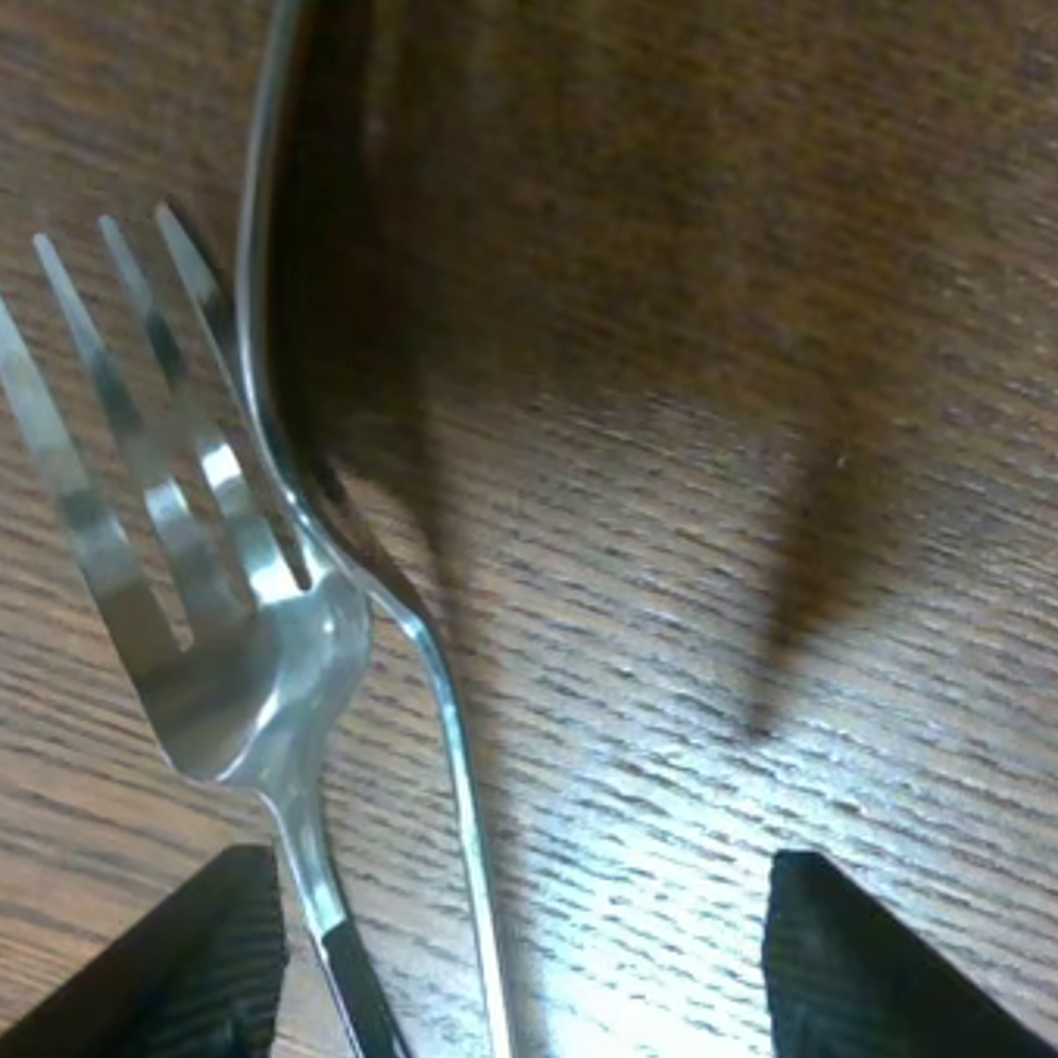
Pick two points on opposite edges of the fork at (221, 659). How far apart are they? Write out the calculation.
Real size ≈ 2.5 cm
Opposite edges: (137, 698), (362, 596)
Size in the image = √((362 - 137)² + (698 - 596)²) = 247 px
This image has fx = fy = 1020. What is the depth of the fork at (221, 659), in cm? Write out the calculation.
Distance = focal length × real size / size in the image = 1020 × 2.5 / 247 = 10.3 cm
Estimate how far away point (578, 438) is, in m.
0.099
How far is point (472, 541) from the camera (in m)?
0.104
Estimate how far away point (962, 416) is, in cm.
9.5
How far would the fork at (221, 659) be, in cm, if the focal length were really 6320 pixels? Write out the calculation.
Distance = focal length × real size / size in the image = 6320 × 2.5 / 247 = 64.0 cm
